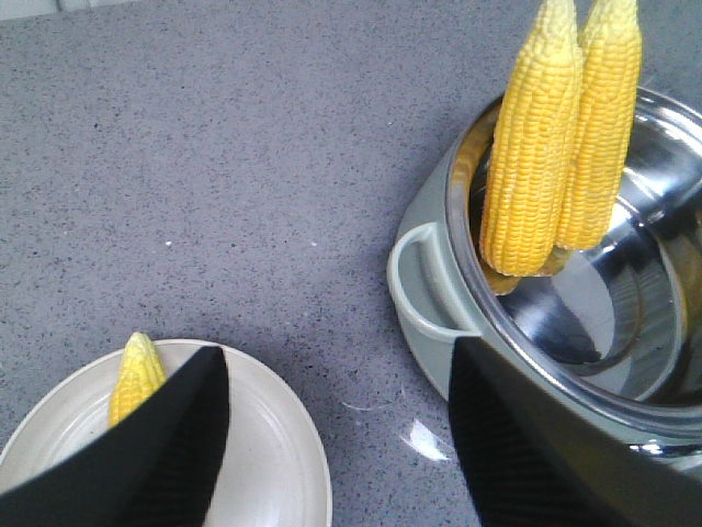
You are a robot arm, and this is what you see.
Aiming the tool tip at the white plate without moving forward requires 3.8 cm left and 19.9 cm down.
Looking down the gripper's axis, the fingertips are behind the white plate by 16.7 cm.
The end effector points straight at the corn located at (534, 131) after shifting 11.6 cm right and 1.6 cm up.
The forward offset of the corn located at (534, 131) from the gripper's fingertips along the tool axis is 21.0 cm.
